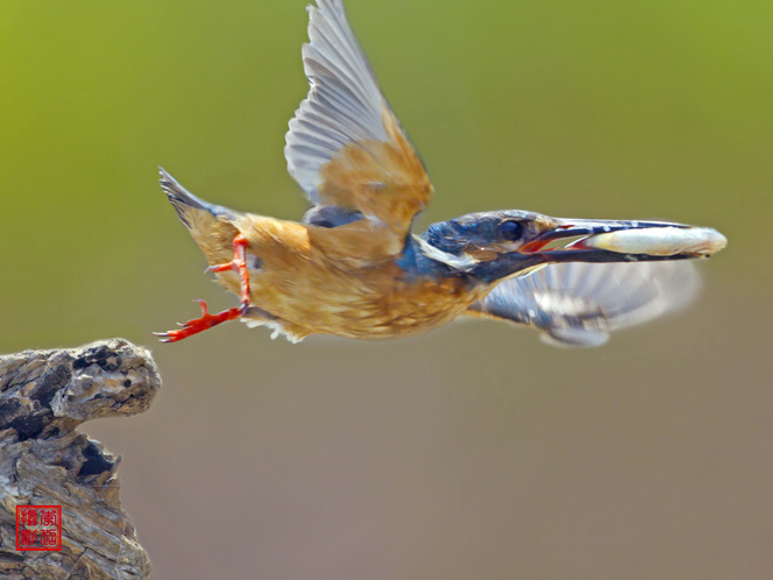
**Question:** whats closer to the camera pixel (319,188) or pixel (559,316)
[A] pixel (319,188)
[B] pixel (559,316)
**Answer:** A

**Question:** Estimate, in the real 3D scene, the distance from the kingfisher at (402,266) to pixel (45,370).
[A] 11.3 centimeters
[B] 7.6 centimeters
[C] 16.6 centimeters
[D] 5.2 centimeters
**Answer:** A

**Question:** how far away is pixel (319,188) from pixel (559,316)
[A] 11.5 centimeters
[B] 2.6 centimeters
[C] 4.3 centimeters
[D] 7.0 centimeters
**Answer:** A

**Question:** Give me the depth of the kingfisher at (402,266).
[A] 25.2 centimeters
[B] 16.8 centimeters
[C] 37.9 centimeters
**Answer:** C

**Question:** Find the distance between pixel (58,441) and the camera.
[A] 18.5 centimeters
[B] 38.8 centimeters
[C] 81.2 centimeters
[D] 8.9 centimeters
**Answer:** B

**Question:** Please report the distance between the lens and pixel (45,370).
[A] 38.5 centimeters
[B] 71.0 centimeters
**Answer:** A

